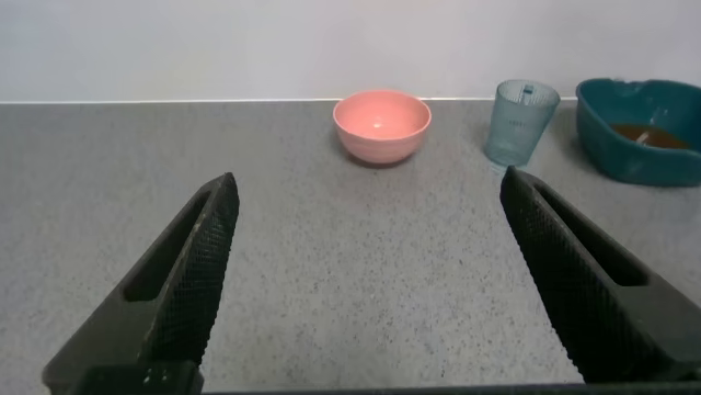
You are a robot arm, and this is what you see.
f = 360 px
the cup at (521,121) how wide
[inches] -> 2.9 in.
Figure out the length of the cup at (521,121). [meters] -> 0.132 m.
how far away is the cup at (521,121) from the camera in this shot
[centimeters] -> 49.9 cm.
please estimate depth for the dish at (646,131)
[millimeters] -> 595 mm.
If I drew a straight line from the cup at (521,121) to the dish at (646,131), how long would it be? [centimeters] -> 27.9 cm.
